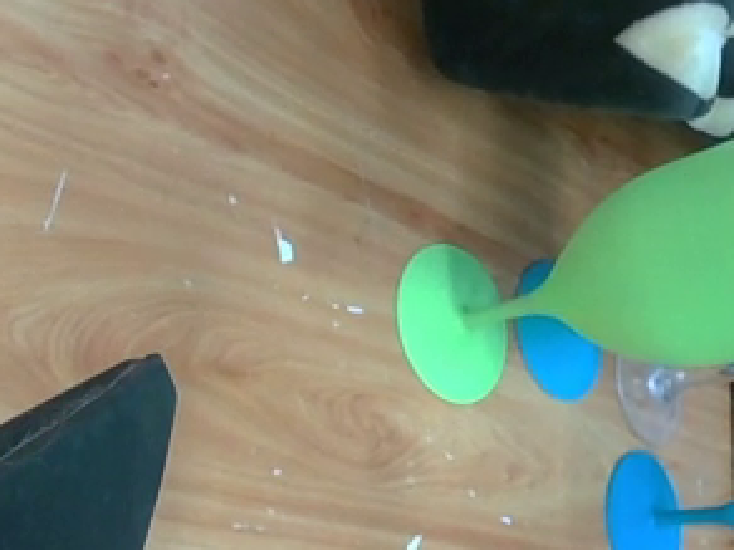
[request] Find the distance between the spot at pixel (730, 244) and the camera.
[reply] 31.4 cm
[request] Find the distance between the spot at pixel (730, 340) and the camera.
[reply] 33.2 cm
[request] Find the distance between the spot at pixel (134, 347) and the camera.
[reply] 33.7 cm
[request] Find the distance between the spot at pixel (727, 182) and the camera.
[reply] 31.9 cm
[request] Find the distance between the spot at pixel (81, 96) and the camera.
[reply] 34.3 cm
[request] Find the distance between the spot at pixel (66, 365) and the camera.
[reply] 31.9 cm
[request] Check whether the distance from the camera to the spot at pixel (380, 548) exceeds 20 cm.
[reply] yep
[request] Straight-line distance, the spot at pixel (66, 365) to the spot at pixel (134, 347)?
[reply] 2.5 cm
